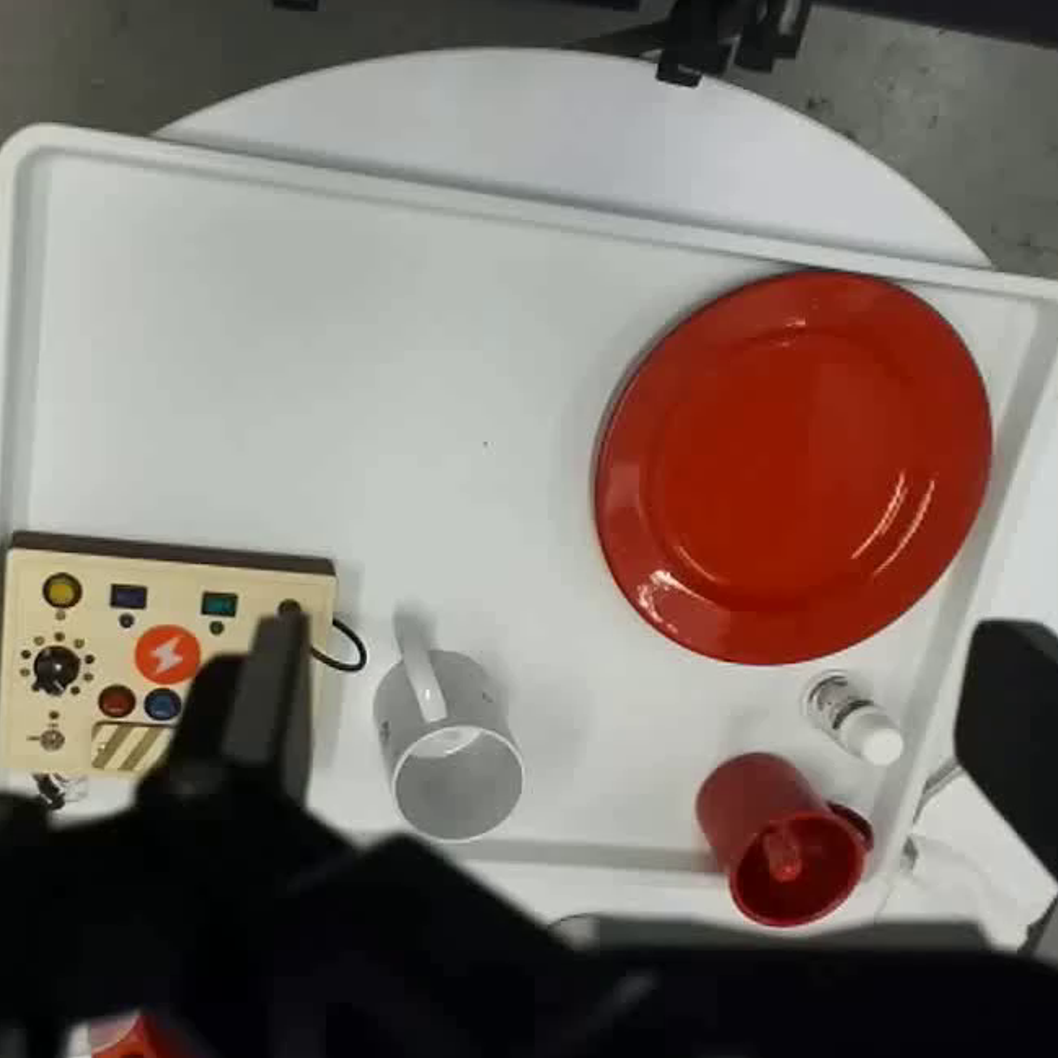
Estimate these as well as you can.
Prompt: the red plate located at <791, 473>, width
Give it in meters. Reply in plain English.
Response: Measured across, the red plate located at <791, 473> comes to 0.256 m.

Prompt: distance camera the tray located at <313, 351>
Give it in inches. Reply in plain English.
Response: The tray located at <313, 351> sits 28.2 in from the camera.

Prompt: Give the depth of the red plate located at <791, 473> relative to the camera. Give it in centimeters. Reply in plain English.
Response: In camera coordinates, the red plate located at <791, 473> has a depth of 76.7 cm.

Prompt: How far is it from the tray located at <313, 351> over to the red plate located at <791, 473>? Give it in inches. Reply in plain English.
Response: Between the tray located at <313, 351> and the red plate located at <791, 473>, the distance is 12.4 in.

